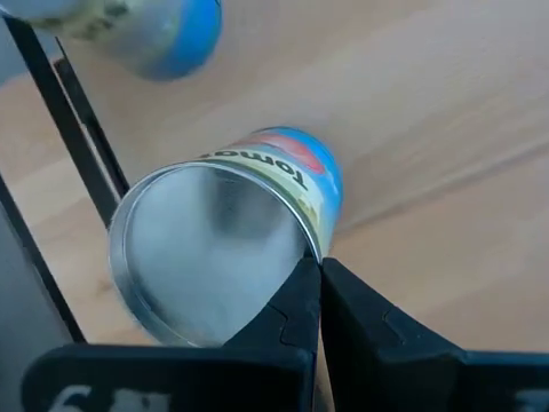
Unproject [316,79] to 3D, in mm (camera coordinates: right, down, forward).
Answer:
(22, -68, 199)

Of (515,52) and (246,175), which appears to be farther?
(515,52)

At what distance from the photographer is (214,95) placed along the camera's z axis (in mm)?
206

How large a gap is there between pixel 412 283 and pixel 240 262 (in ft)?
0.901

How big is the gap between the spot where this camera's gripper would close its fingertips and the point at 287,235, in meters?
0.019

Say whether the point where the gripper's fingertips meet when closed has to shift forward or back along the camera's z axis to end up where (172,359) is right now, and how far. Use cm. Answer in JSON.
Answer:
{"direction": "back", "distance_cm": 7.4}

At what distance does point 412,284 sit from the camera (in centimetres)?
35.6

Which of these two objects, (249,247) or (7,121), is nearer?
(249,247)

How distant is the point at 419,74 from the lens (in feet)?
0.631

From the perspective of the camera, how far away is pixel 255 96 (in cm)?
20.4

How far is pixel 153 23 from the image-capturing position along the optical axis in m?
0.143

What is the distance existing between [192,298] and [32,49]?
0.492ft

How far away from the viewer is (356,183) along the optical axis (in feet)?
0.670

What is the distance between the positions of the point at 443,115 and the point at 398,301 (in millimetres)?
221

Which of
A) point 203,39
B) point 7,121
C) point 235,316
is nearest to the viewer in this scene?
point 235,316

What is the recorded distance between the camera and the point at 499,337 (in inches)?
13.86

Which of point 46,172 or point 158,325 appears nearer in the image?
point 158,325

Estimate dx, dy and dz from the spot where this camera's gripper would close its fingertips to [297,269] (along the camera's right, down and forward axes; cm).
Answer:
(-0.6, -0.4, -1.4)

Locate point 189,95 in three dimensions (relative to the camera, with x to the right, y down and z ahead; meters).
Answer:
(-0.048, -0.062, 0.208)

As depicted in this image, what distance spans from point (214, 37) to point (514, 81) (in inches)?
6.19

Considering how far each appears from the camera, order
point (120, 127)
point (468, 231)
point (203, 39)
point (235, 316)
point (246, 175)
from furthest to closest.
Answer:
1. point (468, 231)
2. point (120, 127)
3. point (203, 39)
4. point (235, 316)
5. point (246, 175)

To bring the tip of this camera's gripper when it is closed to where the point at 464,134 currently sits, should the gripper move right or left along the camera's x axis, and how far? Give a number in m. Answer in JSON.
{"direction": "right", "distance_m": 0.089}

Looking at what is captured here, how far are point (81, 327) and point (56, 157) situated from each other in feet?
0.598

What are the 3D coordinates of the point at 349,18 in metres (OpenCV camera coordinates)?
(0.039, -0.098, 0.193)

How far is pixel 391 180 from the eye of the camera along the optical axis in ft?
0.662

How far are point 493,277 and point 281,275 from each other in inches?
12.04

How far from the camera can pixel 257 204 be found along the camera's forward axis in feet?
0.412
